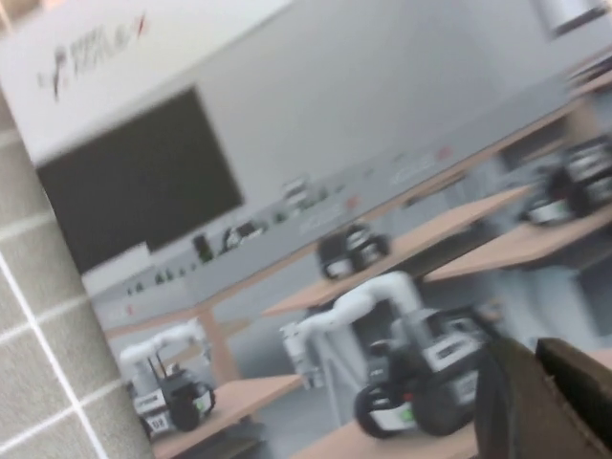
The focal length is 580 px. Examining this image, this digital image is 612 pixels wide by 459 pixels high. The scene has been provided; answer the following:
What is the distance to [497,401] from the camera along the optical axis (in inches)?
3.83

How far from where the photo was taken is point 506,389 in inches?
3.59

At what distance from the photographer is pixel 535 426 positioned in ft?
0.259

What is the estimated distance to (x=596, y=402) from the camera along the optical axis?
0.291 ft

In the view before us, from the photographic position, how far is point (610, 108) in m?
0.220

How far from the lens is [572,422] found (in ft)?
0.263

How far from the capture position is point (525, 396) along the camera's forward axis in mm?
87

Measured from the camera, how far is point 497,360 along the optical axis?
10.1cm

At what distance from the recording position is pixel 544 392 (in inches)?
3.47
